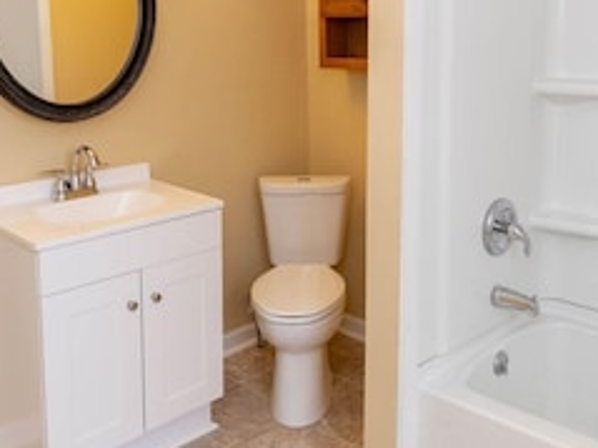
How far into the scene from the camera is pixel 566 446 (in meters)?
1.76

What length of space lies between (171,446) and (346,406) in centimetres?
64

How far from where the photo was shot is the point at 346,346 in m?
3.27

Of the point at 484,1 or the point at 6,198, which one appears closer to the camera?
the point at 484,1

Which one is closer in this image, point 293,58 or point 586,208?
point 586,208

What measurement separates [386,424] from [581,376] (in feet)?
2.38

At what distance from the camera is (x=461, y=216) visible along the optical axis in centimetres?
208

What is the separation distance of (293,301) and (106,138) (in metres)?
0.89

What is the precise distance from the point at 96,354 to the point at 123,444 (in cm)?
35

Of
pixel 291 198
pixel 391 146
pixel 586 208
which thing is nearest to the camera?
pixel 391 146

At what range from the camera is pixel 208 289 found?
2.48m

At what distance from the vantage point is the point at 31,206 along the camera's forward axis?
7.98 ft

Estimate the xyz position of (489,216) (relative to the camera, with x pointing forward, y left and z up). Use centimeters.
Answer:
(218, -60, 3)

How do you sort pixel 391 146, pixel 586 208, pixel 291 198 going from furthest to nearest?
pixel 291 198 → pixel 586 208 → pixel 391 146

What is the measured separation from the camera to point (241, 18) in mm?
2909

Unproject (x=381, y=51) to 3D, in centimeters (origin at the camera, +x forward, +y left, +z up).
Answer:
(185, -23, 47)

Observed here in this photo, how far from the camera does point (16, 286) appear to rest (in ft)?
7.15

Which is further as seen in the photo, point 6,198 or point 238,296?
point 238,296

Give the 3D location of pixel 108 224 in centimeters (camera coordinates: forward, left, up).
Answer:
(221, 56, 2)

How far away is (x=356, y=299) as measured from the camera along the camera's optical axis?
130 inches

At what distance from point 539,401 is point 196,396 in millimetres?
1132

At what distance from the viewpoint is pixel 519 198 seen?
2.29 meters

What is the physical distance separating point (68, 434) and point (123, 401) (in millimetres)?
176
